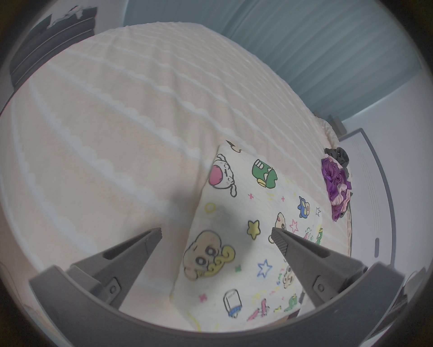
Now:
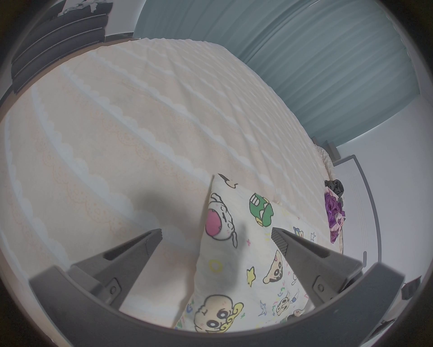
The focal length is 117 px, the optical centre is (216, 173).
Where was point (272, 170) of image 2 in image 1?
[187, 87]
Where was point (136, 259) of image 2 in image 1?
on the gripper
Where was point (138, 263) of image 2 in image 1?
on the gripper
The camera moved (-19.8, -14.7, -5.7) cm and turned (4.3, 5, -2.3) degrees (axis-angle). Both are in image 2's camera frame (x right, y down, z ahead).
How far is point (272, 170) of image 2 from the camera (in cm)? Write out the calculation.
In image 1: (187, 87)
Lens distortion: too large to triangulate
Depth: about 25.7 cm
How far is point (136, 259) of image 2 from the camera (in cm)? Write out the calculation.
In image 1: it moves with the camera, so can't triangulate
Depth: about 5.4 cm
